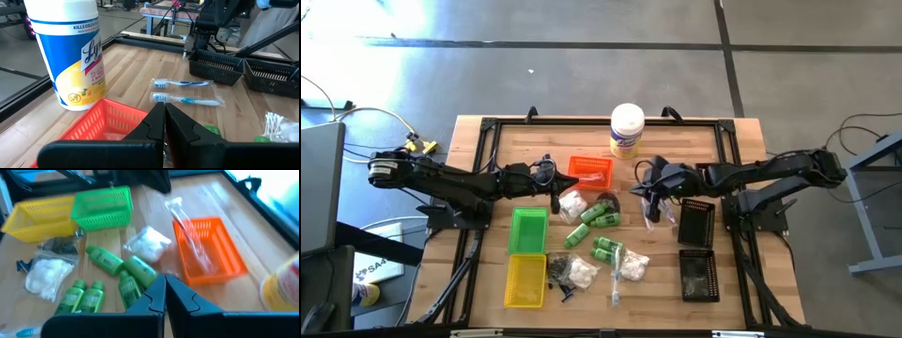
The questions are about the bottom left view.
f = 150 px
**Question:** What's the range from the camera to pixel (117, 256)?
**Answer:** Around 35.6 cm.

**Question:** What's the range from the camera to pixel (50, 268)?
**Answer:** Around 30.8 cm.

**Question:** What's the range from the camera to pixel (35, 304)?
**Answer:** Around 29.2 cm.

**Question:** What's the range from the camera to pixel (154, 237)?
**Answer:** Around 36.3 cm.

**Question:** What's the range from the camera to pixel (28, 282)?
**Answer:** Around 30.0 cm.

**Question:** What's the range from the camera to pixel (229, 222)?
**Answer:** Around 41.7 cm.

